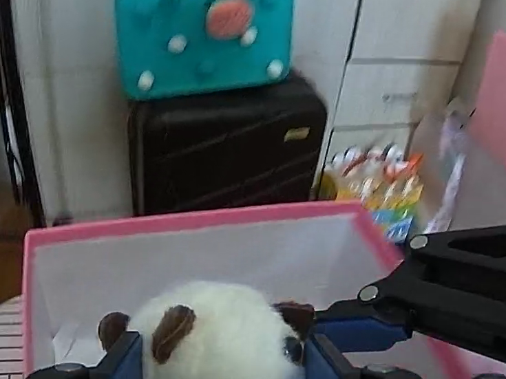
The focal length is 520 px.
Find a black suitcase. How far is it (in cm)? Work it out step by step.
Position in the image: (226, 148)
Edge pixels: (130, 152), (324, 135)
Size in pixels = √((324 - 130)² + (152 - 135)²) = 195 px
Real size ≈ 35.3 cm
Depth = focal length · real size / size in pixels = 520 · 35.3 / 195 = 94.1 cm
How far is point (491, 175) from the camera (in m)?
1.107
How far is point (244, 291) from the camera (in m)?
0.168
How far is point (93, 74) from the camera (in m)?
0.961
